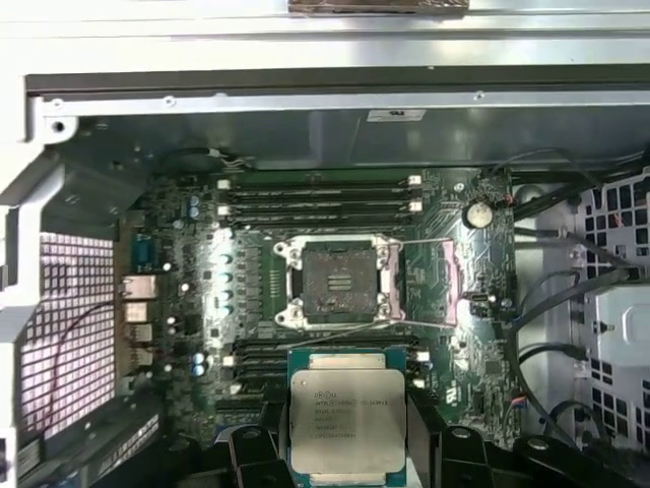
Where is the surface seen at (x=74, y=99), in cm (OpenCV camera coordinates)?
(-11.1, -6.7, 17.7)

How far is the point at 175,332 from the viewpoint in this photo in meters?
0.32

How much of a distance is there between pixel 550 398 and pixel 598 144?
20.8cm

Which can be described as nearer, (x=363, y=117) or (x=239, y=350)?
(x=363, y=117)

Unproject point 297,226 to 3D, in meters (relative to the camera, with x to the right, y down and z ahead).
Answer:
(-0.021, -0.019, 0.324)

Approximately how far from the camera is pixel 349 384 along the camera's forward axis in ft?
0.49

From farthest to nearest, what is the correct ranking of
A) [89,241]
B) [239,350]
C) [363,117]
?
1. [239,350]
2. [89,241]
3. [363,117]

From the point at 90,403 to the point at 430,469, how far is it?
0.754ft

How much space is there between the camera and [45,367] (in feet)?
0.69

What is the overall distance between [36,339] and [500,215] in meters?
0.33

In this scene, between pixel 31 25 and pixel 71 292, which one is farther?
pixel 31 25

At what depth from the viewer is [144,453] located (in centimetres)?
10.0

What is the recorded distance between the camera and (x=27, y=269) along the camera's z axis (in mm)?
189

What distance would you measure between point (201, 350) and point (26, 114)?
205 millimetres

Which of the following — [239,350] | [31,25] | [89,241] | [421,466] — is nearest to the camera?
[421,466]

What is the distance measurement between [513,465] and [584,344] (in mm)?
283

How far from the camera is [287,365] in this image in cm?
15.0

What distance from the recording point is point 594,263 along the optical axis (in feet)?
1.06

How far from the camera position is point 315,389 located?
150 millimetres

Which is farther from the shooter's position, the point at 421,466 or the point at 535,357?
the point at 535,357

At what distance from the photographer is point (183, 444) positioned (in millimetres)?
103

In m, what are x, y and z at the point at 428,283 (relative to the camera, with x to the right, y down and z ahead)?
(0.085, 0.027, 0.325)

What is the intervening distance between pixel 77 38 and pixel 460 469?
16.95 inches
